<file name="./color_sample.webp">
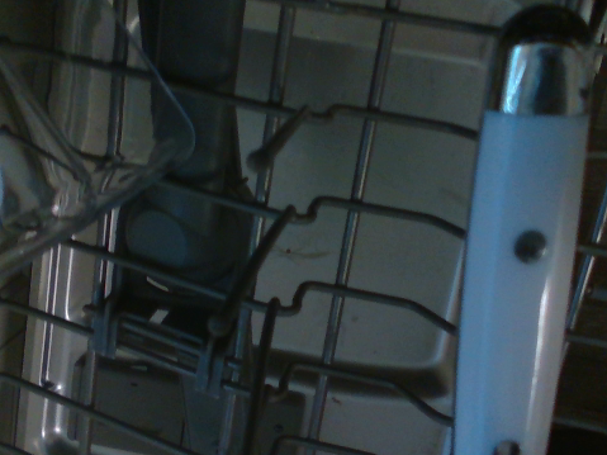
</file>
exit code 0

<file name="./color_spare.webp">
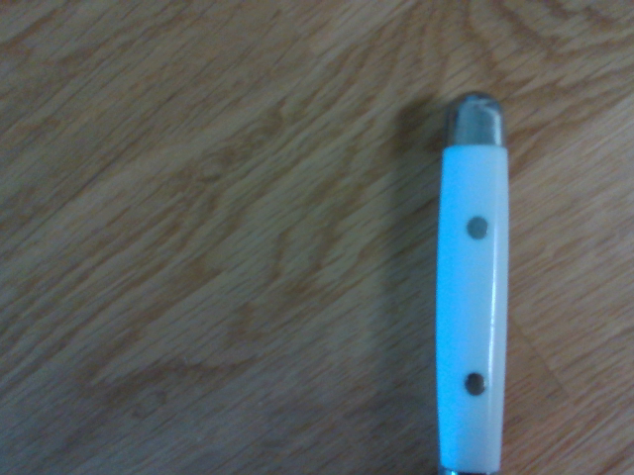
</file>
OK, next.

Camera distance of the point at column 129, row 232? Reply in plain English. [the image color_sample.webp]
The depth is 28.2 cm.

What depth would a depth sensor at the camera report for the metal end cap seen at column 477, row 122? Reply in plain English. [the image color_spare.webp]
Looks like 13.6 cm.

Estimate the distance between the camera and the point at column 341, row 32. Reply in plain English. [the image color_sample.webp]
About 63.2 cm.

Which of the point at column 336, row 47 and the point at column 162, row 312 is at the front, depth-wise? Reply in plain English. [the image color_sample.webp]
The point at column 162, row 312 sits closer.

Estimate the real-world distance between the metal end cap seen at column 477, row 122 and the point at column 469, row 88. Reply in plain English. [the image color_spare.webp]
I get 1.9 cm.

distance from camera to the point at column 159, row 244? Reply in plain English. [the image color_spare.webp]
Depth: 14.9 cm.

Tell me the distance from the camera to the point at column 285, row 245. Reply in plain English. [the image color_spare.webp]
I'd estimate 14.9 cm.

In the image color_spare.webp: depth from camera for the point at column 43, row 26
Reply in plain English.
I'd say 15.2 cm.

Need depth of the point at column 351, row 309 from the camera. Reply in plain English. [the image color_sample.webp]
The point at column 351, row 309 sits about 66.8 cm away.

